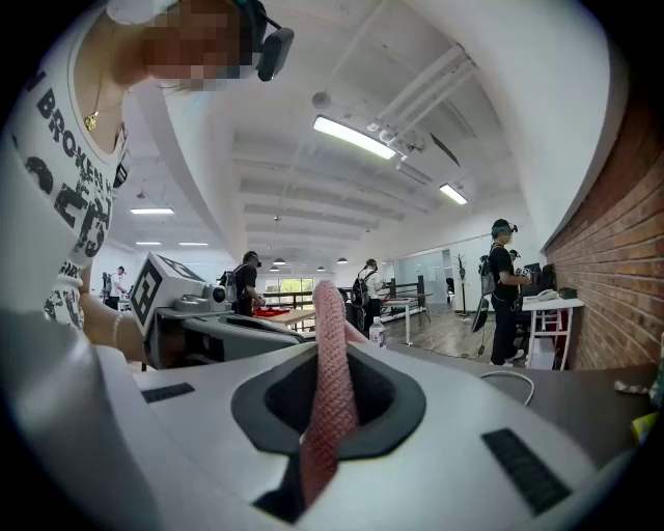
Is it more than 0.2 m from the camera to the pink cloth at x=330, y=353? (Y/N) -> N
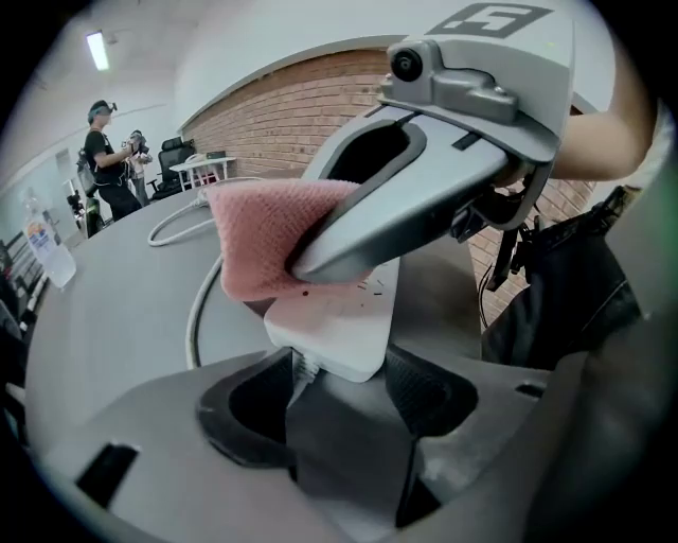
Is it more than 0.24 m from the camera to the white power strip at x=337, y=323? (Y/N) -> N
